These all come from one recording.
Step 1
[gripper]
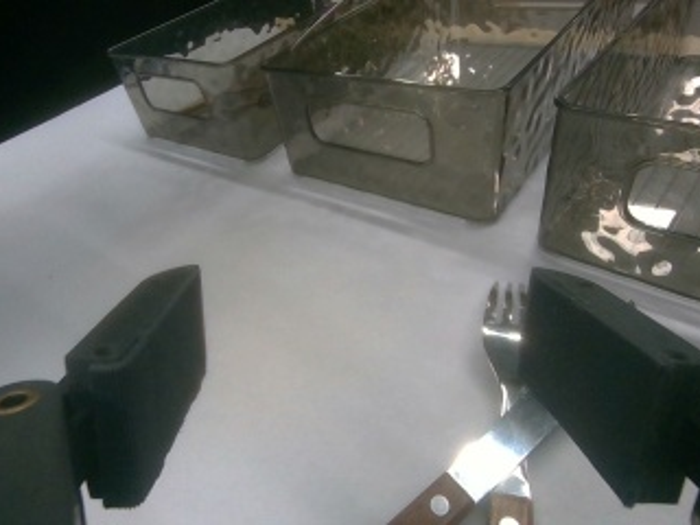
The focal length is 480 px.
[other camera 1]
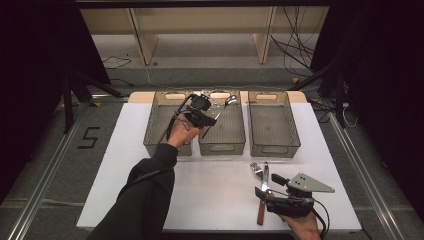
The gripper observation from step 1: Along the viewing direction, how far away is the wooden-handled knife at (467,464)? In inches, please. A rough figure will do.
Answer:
6 in
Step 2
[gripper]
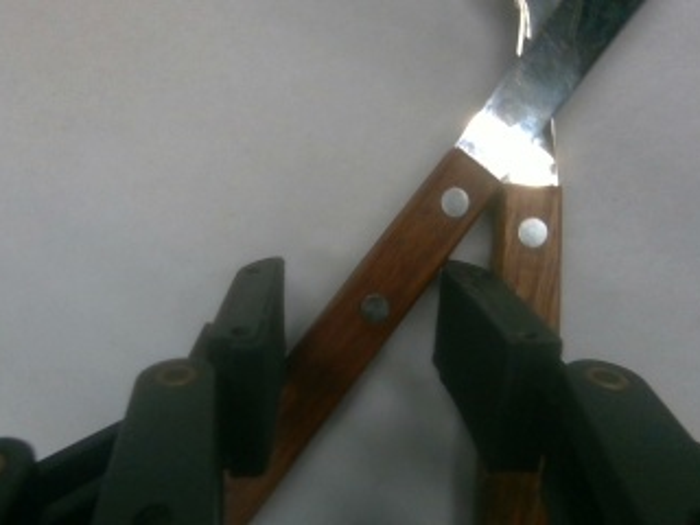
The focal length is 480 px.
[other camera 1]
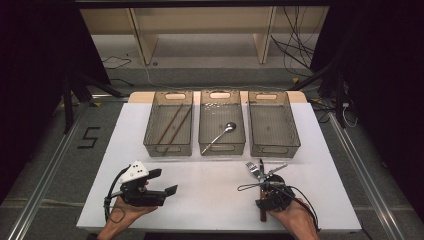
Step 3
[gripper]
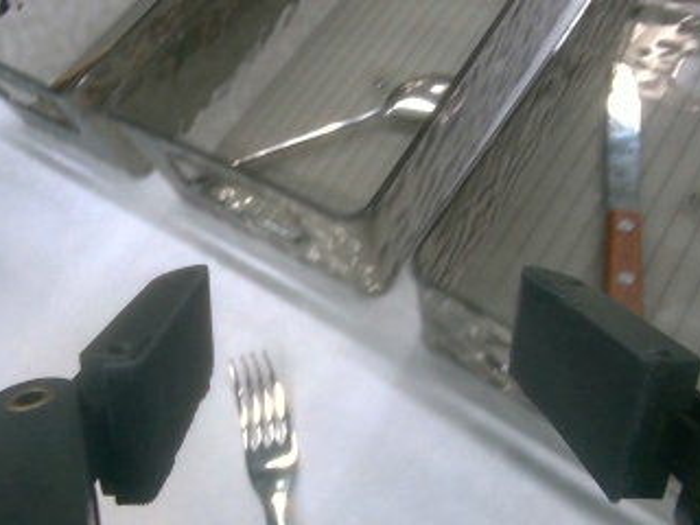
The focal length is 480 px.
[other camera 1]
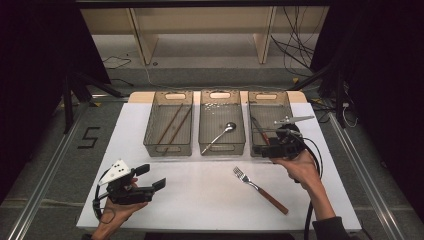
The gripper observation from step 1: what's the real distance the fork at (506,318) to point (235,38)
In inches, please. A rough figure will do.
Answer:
16 in
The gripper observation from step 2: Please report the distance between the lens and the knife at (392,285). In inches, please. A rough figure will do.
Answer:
4 in
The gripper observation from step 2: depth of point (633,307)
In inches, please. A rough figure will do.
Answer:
4 in
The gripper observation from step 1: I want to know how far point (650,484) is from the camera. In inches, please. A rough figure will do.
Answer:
3 in
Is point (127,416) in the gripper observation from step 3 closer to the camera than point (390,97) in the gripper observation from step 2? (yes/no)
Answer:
Yes
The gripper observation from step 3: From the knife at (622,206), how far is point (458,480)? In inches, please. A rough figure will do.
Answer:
6 in
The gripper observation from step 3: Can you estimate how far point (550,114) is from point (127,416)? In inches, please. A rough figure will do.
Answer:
9 in
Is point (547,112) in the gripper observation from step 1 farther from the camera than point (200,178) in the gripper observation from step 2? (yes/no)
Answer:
Yes
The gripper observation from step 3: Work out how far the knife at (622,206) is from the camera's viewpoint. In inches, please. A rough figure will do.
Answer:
9 in
